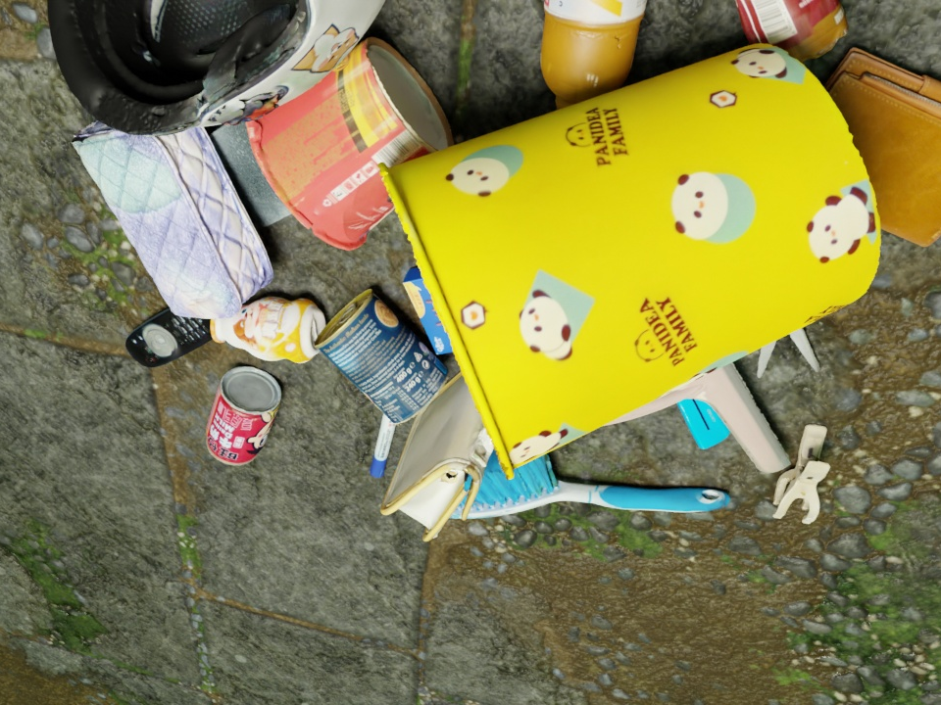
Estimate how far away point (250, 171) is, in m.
0.765
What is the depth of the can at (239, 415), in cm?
96.1
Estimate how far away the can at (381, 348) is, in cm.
84.4
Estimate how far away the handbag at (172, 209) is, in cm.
81.1
